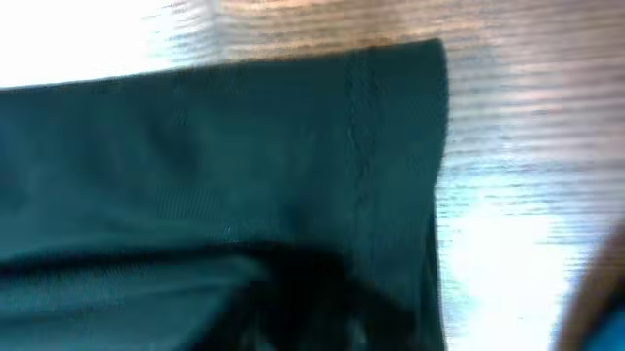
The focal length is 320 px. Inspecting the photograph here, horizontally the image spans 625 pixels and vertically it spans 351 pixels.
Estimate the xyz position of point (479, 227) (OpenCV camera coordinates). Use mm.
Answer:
(57, 18, 106)

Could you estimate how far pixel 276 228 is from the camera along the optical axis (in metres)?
0.106

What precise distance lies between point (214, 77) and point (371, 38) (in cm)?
4.5

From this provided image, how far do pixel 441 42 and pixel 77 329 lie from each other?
170 mm

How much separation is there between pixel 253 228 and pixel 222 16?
0.065 metres

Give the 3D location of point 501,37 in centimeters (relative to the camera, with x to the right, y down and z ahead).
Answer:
(5.2, -3.7, 8.5)

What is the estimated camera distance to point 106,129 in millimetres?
96

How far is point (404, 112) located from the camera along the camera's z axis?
8.8 cm

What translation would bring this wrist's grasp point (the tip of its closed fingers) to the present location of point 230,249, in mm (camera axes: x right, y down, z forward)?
(-27, -9, 16)

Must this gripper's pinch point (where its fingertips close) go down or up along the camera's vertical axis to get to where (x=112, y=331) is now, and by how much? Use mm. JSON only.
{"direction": "down", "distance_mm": 29}

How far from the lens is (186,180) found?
3.92 inches

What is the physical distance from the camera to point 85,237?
4.41 inches

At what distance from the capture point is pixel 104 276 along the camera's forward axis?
119 mm

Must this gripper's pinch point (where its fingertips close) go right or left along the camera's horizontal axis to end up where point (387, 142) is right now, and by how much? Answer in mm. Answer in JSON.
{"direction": "right", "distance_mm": 22}

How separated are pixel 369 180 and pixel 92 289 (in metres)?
0.114

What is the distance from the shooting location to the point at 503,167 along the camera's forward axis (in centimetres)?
9.8

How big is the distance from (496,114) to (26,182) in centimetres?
15.0

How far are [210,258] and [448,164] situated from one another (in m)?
0.087

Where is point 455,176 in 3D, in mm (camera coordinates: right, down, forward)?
(46, 1, 100)

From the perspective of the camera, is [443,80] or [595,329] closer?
[443,80]

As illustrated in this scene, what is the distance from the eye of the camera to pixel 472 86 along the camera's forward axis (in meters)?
0.090

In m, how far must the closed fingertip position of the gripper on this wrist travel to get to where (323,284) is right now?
0.019

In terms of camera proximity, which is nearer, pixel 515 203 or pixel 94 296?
pixel 515 203

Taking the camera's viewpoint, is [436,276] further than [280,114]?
Yes

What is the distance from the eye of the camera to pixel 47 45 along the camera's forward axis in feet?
0.304
